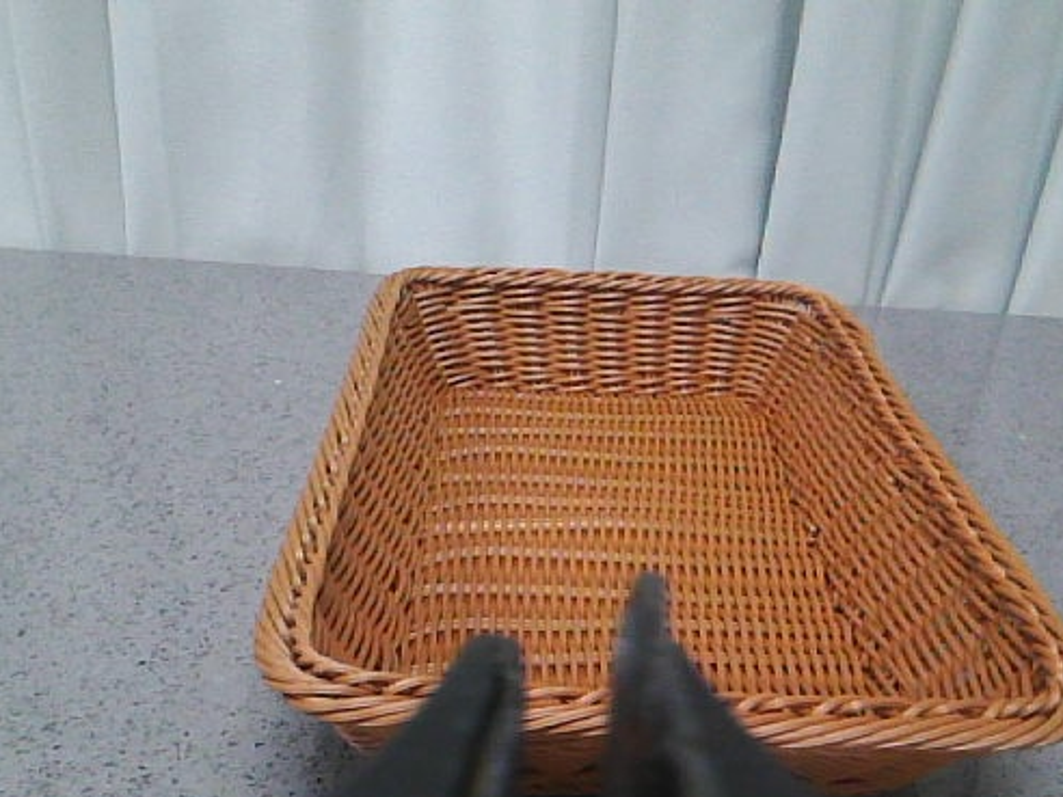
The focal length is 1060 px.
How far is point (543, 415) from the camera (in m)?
0.543
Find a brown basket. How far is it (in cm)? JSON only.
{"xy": [547, 433], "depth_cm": 52.6}
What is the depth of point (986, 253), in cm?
75.9
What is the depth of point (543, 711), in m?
0.276
